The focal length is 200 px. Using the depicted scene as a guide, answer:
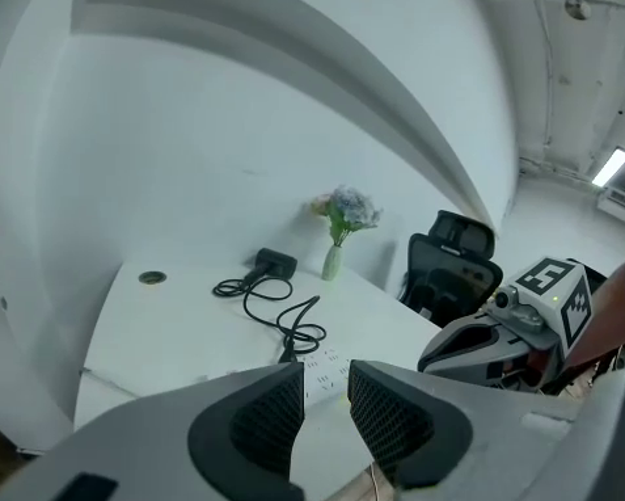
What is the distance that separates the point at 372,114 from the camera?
72.3 cm

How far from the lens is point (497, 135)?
1.363m

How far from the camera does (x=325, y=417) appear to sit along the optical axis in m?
0.223

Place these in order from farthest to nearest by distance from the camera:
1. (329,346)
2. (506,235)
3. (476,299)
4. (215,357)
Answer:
(506,235)
(476,299)
(329,346)
(215,357)

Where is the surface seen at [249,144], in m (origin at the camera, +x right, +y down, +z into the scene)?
(-0.185, -0.306, 0.532)

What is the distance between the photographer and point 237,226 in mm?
595

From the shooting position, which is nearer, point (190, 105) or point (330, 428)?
point (330, 428)

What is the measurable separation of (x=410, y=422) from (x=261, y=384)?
0.063m

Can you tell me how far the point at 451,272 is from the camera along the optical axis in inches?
34.30

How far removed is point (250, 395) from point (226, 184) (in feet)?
1.888

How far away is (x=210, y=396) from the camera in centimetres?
6.4

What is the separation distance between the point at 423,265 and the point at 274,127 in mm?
998

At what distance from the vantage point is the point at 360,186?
2.697 ft

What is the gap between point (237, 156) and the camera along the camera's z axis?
52.7 cm

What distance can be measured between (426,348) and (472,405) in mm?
163

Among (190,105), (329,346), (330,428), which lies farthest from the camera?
(190,105)

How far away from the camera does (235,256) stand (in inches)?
24.48

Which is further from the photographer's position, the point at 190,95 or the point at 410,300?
the point at 410,300

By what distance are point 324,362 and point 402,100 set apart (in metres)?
0.928

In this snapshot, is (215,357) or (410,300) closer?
(215,357)

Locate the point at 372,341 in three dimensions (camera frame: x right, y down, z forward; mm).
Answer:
(137, 211, 416)

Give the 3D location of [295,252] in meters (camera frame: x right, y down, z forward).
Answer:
(-0.065, 0.007, 0.748)

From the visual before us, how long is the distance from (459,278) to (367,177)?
67.9 cm
